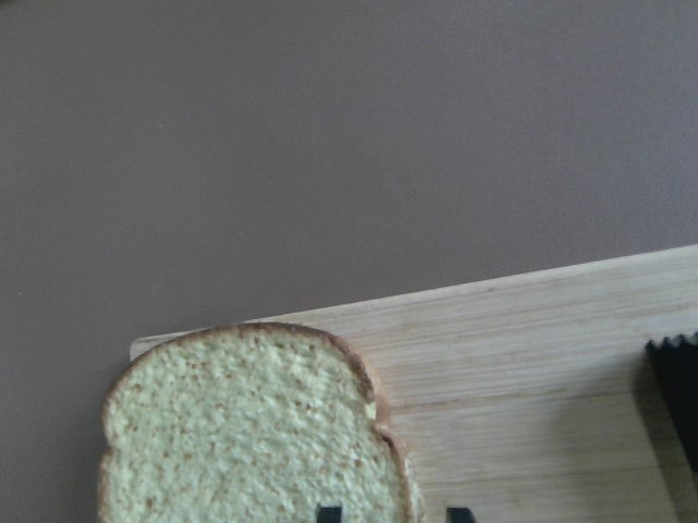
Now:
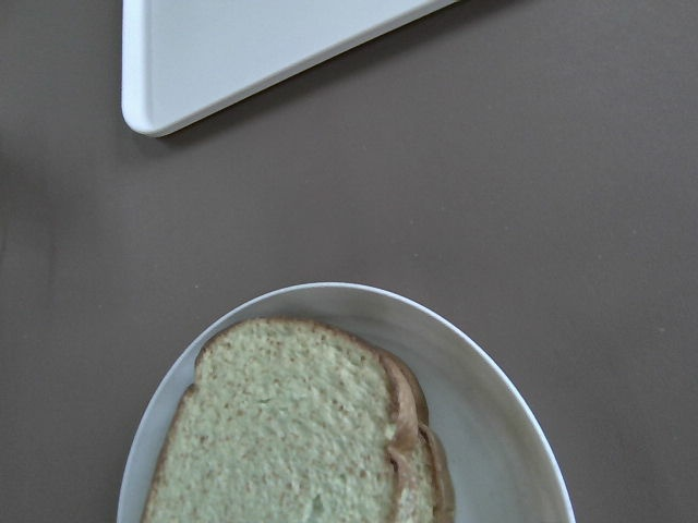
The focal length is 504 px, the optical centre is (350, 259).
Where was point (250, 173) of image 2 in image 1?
out of view
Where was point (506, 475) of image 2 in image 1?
out of view
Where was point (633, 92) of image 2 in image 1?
[49, 96]
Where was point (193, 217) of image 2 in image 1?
out of view
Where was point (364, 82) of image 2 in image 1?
out of view
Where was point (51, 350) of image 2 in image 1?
out of view
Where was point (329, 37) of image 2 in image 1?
out of view
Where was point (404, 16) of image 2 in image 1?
out of view
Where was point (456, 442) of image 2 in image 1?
out of view
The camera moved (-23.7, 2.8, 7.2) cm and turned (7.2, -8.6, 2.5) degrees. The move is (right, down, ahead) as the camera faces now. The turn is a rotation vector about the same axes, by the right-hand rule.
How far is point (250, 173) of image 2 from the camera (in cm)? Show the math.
Match in image 1: out of view, so can't triangulate
Depth by eye ~ 29.4 cm
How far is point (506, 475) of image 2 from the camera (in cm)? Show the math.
Match in image 1: out of view, so can't triangulate
Depth by eye ~ 19.2 cm
